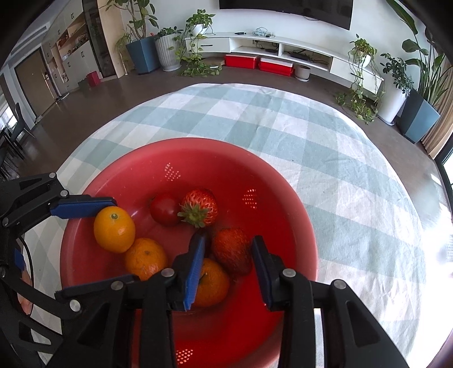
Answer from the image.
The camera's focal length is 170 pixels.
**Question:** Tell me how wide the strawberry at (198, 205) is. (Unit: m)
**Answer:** 0.032 m

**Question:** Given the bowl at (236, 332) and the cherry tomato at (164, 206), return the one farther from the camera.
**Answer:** the cherry tomato

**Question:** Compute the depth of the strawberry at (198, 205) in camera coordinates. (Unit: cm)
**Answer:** 13.9 cm

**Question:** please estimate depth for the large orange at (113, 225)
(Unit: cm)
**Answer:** 10.4 cm

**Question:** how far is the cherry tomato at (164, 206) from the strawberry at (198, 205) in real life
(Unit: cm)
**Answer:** 3.6 cm

